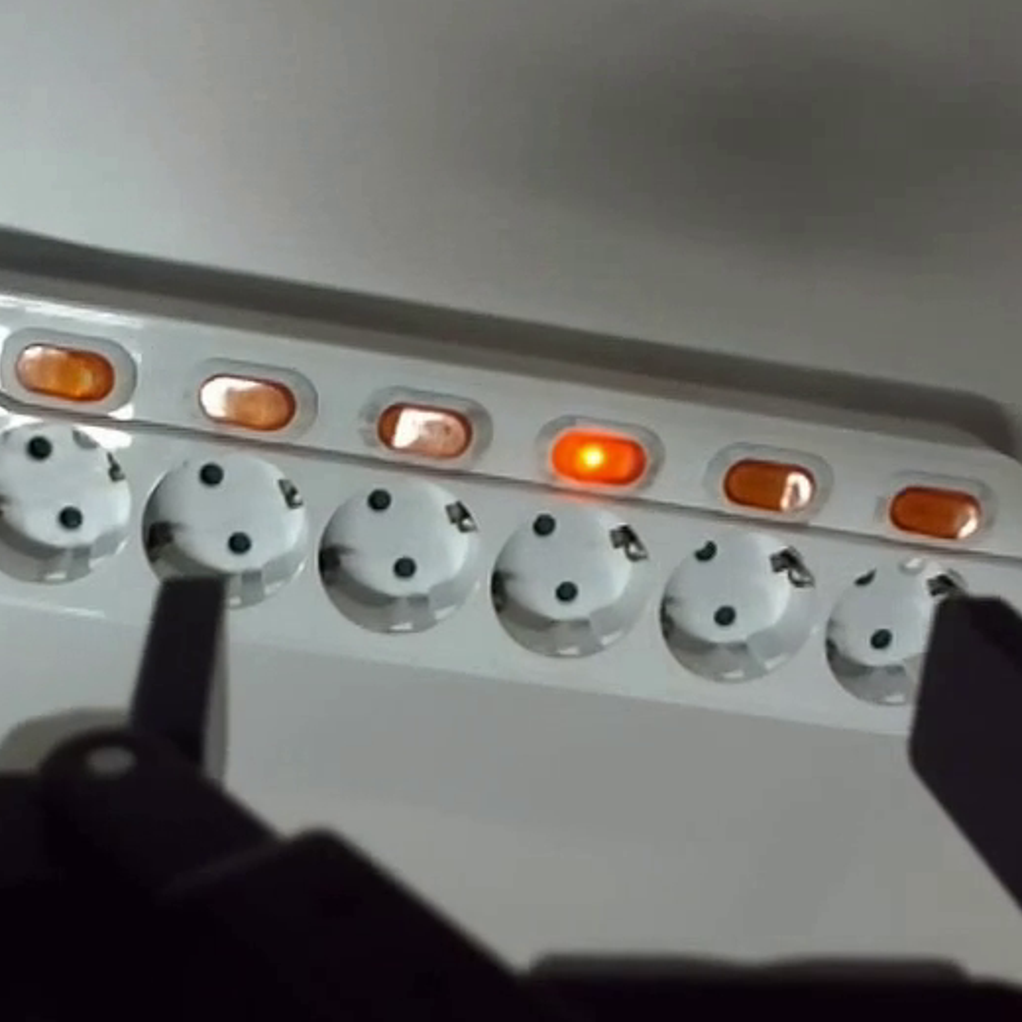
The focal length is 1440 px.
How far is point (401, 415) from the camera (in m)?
0.337
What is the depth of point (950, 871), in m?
0.418
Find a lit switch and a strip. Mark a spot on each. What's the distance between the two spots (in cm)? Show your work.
Lit switch: at (596, 458), depth: about 34.1 cm
Strip: at (329, 458), depth: about 33.6 cm
Offset in the image plane: about 6.3 cm
Depth offset = 34.1 - 33.6 = 0.5 cm
Total distance = sqrt(offset in the image plane^2 + depth offset^2) = sqrt(6.3^2 + 0.5^2) = 6.3 cm
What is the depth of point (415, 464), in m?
0.339
